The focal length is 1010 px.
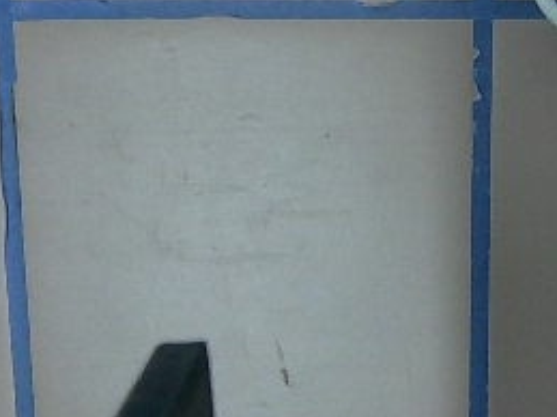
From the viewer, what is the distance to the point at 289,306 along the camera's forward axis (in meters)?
0.532

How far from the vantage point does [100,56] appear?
51.4 cm

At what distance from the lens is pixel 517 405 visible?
0.529 meters

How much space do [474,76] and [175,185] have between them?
161mm

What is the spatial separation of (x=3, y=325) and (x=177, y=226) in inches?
4.14

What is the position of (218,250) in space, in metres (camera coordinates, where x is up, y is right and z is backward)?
(-0.021, -0.030, -0.530)

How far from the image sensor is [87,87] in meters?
0.518

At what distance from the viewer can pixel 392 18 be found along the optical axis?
1.608 ft

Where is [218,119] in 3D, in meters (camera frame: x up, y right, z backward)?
(0.045, -0.030, -0.514)

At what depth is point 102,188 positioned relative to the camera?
1.738ft

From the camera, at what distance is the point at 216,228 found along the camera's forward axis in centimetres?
52.7

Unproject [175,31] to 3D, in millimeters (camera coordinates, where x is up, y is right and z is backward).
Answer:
(88, -51, -506)

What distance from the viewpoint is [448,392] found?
53.2cm

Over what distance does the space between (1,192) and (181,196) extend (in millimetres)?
91

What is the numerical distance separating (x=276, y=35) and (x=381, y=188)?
3.67 inches

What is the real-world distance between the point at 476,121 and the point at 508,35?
0.151 feet

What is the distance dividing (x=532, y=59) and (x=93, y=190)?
0.231 m

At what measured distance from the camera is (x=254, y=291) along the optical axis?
53.2 centimetres
